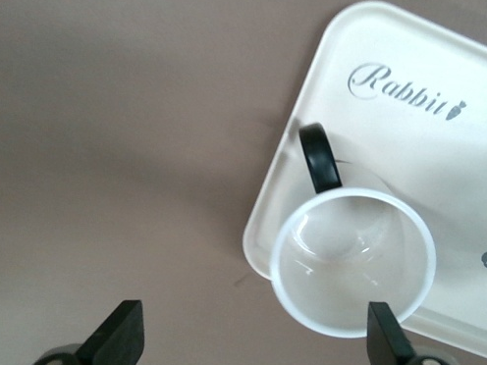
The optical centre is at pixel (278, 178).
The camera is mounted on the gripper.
Report x, y, z in inches for the cup, relative to the camera, with axes x right, y up, z backward.
Answer:
[2.4, -2.2, -12.1]
How far is the handle from the closed-fingertip point along each camera axis (x right, y up, z backward)? Report x, y, z in inches, measured from the fingertips.
Answer:
[1.3, 3.2, -2.1]
